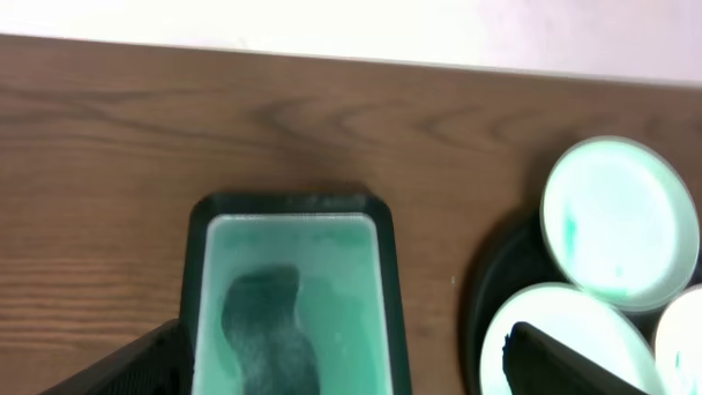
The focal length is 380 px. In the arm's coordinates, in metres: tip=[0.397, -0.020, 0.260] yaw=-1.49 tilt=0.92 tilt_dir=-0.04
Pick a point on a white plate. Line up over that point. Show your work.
White plate: at (619, 218)
Going straight down, the gripper lands at: (299, 375)
Gap right in the image ≈ 0.345 m
Gap up in the image ≈ 0.166 m
Image right, in the arm's axes = (cos(yaw), sin(yaw)) = (cos(-1.49), sin(-1.49)) = (0.081, -0.997)
Image up, in the arm's axes = (-sin(yaw), cos(yaw)) = (0.997, 0.081)
Move = gap right · image right + gap up · image up = 0.345 · (0.081, -0.997) + 0.166 · (0.997, 0.081) = (0.193, -0.331) m
Target = tip + move = (0.397, -0.020) + (0.193, -0.331) = (0.590, -0.351) m
Distance to move = √(0.193² + (-0.331)²) = 0.383 m
Already lined up (within 0.02 m)? 0.383 ≥ 0.02, so no
